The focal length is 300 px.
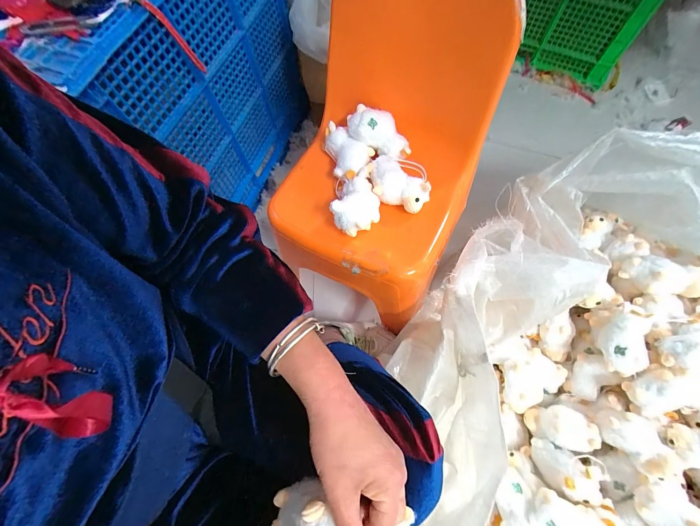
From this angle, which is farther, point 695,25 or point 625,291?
point 695,25

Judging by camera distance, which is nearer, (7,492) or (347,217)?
(7,492)

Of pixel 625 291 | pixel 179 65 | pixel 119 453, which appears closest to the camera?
pixel 119 453

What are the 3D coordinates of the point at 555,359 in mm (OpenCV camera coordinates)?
(448, 209, 653)

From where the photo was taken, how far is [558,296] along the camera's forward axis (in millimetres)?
496

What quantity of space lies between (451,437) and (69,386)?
20.02 inches

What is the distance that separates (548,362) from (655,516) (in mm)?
257

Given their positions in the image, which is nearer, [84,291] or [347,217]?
[84,291]

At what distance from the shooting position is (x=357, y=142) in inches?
21.73

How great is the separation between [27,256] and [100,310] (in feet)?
0.201

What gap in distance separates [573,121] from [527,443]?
107.1 cm

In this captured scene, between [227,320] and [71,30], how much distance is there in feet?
1.575

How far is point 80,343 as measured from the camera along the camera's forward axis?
0.661 ft

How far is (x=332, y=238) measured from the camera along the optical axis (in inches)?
20.84

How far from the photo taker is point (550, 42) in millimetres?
1018

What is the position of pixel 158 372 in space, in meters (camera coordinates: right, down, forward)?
(-0.173, 0.099, 0.270)

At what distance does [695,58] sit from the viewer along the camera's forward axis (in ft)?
3.508

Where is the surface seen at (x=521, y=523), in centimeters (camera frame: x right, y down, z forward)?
(28.4, 43.0, 49.5)

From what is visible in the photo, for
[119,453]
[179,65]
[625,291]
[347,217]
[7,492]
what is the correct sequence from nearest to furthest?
[7,492], [119,453], [347,217], [179,65], [625,291]

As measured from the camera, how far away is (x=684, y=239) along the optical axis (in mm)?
573

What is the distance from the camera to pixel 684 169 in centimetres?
55.5

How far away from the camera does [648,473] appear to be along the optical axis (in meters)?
0.488

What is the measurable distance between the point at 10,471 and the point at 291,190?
48.1 centimetres
